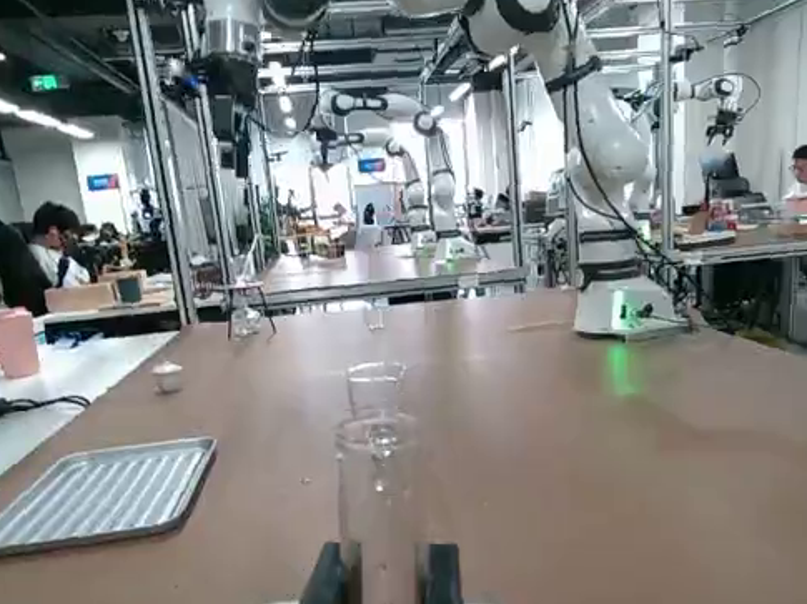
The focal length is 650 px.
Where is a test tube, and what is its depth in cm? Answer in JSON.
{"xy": [378, 441], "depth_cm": 13.8}
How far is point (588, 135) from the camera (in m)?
1.157
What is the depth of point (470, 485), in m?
0.672
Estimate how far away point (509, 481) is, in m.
0.673
